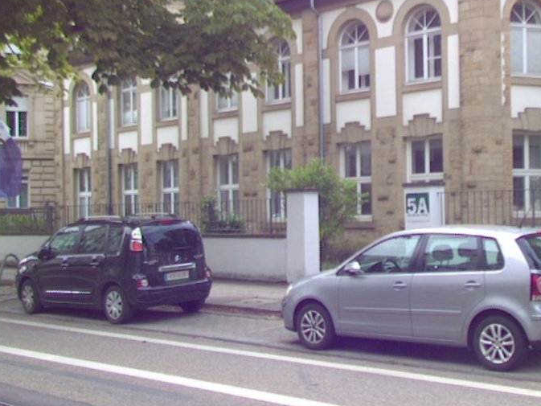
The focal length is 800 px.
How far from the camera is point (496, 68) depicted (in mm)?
20285

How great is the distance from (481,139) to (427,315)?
41.2 ft

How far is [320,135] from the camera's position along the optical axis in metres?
23.9

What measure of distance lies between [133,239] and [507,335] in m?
6.38

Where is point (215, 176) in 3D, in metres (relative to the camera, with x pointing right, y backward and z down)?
(-1.88, -27.64, -0.90)

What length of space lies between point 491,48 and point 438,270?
43.3ft

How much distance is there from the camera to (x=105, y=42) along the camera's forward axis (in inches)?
585

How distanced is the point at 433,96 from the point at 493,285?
13996mm

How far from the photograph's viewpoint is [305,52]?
24.3 metres

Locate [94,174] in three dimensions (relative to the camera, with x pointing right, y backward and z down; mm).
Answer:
(-6966, -32400, -1122)

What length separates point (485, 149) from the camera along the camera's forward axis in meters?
20.2

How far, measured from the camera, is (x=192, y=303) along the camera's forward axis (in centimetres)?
1348

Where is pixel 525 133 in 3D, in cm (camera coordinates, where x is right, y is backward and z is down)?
(678, -2096, -178)

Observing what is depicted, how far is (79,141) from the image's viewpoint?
33.3 meters

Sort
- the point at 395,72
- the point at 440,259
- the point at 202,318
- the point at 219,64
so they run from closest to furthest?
the point at 440,259, the point at 202,318, the point at 219,64, the point at 395,72

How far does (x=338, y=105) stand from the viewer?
2359 centimetres

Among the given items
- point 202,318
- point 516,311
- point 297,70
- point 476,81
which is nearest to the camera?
point 516,311

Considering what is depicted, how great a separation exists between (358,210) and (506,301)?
9.29m

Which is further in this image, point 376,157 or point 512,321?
point 376,157

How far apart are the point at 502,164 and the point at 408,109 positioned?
121 inches

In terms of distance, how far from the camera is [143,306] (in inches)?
486

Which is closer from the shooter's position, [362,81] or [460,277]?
[460,277]

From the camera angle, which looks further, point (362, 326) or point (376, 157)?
point (376, 157)
